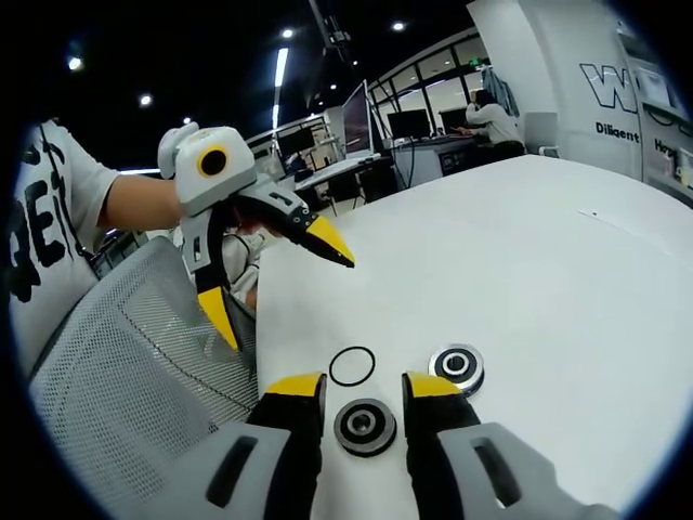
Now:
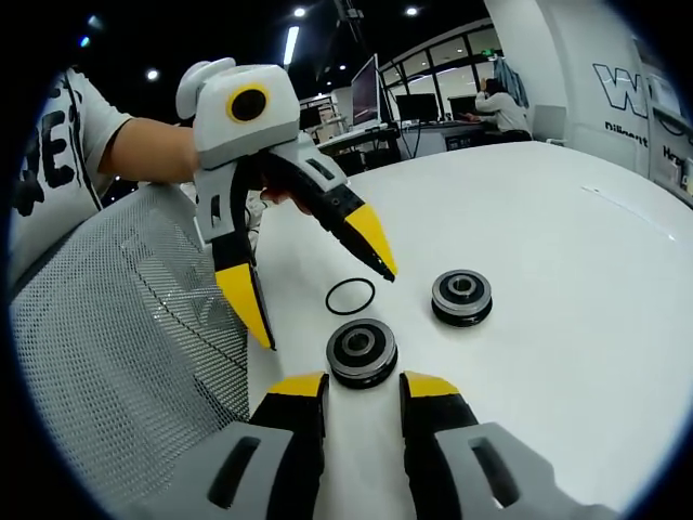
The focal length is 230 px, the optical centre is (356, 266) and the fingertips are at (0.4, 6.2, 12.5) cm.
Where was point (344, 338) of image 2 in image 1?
[349, 418]
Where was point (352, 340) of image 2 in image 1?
[356, 421]
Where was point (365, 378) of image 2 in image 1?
[370, 451]
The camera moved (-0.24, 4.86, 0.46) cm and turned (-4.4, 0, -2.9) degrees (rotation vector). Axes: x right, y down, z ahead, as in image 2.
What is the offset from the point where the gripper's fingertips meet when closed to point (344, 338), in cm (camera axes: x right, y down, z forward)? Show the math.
In image 1: (349, 418)
Lens distortion: too large to triangulate
Depth by eye ≈ 13.5 cm
Right of the camera ≈ -0.7 cm
Down from the camera ≈ 4.4 cm
Offset = (right, down, depth) − fingertips = (-0.7, 4.4, 13.5) − (0.4, 6.2, 12.5) = (-1.1, -1.8, 1.0) cm
Between the fingers? maybe
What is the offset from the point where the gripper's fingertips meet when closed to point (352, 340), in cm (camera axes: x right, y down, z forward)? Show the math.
In image 1: (356, 421)
Lens distortion: too large to triangulate
Depth by eye ≈ 13.3 cm
Right of the camera ≈ -0.2 cm
Down from the camera ≈ 4.5 cm
Offset = (right, down, depth) − fingertips = (-0.2, 4.5, 13.3) − (0.4, 6.2, 12.5) = (-0.6, -1.7, 0.8) cm
Between the fingers? maybe
